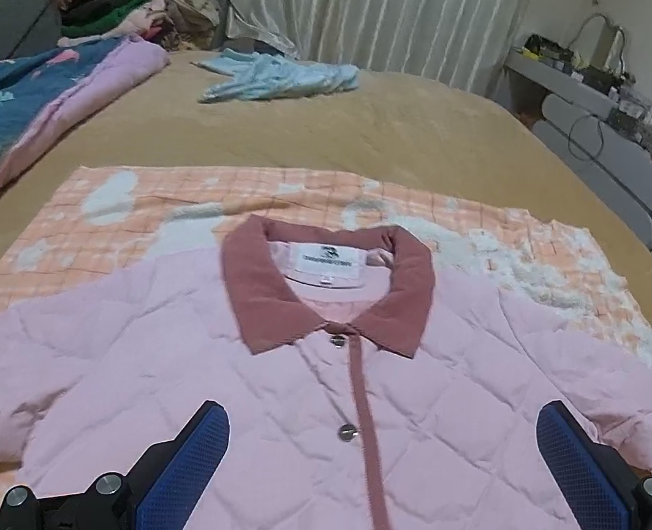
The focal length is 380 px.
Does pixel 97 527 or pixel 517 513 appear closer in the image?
pixel 97 527

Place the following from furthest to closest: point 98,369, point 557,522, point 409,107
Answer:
point 409,107 → point 98,369 → point 557,522

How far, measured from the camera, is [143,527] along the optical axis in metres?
0.058

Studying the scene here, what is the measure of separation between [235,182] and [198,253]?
202 mm

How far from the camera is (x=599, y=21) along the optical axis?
5.822 ft

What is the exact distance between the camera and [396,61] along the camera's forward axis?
2.361 metres

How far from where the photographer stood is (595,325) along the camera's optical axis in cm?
42.6

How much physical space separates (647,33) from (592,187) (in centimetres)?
125.4

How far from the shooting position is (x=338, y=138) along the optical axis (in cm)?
77.6

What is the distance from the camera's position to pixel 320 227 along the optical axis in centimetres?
51.6

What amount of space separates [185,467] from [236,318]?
268 millimetres

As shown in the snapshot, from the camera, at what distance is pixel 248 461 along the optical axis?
245 mm

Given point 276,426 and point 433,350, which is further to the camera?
point 433,350

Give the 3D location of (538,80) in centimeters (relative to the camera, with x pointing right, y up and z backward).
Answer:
(132.2, 125.4, -196.7)

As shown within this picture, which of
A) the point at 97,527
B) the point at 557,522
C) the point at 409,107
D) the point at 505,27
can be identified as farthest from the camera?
the point at 505,27

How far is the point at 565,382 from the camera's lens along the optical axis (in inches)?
12.45

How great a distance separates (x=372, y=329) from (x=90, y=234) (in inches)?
15.78

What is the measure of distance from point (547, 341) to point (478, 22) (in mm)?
2642

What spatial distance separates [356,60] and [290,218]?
2.310m

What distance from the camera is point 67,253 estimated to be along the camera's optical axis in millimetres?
420

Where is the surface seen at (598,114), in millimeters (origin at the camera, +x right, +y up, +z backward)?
(1472, 902, -1591)

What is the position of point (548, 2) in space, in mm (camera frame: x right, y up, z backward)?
(1548, 2066, -1963)
